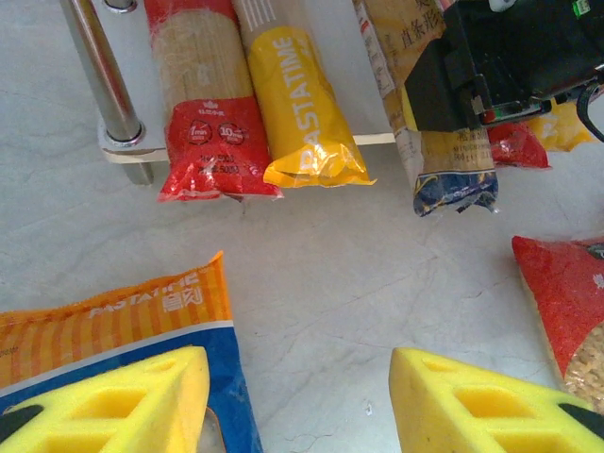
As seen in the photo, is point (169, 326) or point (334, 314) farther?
point (334, 314)

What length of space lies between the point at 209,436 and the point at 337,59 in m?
0.348

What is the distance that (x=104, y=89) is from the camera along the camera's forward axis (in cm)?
24.3

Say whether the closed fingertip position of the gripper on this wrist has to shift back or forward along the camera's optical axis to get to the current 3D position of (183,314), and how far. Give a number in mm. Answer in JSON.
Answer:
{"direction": "forward", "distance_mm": 160}

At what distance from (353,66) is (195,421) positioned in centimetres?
36.8

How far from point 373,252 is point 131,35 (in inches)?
12.03

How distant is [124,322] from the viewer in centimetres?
24.6

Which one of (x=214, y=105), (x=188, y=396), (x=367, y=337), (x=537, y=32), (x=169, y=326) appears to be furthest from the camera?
(x=367, y=337)

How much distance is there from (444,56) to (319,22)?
21.6cm

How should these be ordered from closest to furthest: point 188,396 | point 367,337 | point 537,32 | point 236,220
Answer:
point 188,396 < point 537,32 < point 367,337 < point 236,220

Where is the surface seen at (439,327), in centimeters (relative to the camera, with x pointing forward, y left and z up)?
(33.9, -13.1, -9.1)

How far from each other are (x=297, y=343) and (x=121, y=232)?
0.182m

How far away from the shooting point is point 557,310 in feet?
1.080

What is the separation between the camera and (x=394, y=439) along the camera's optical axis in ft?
0.955

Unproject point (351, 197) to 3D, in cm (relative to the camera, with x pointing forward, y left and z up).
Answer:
(38.4, -5.7, 3.1)

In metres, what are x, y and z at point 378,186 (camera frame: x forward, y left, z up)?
(0.396, -0.088, 0.044)

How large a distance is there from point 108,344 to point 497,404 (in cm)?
23.5

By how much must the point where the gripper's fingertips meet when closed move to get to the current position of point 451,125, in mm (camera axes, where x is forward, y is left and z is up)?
(135, -95, 99)

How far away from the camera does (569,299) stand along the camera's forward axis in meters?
0.328

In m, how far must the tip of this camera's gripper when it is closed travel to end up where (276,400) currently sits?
0.221

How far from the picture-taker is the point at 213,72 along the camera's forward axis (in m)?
0.295

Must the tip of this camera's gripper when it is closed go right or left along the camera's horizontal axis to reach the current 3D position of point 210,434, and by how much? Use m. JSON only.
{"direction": "left", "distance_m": 0.054}

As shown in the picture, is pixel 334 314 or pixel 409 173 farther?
pixel 334 314

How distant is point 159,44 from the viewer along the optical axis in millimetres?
311

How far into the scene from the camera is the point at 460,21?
194mm

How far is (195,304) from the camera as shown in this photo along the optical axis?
0.259 meters

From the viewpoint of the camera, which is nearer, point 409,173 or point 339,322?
point 409,173
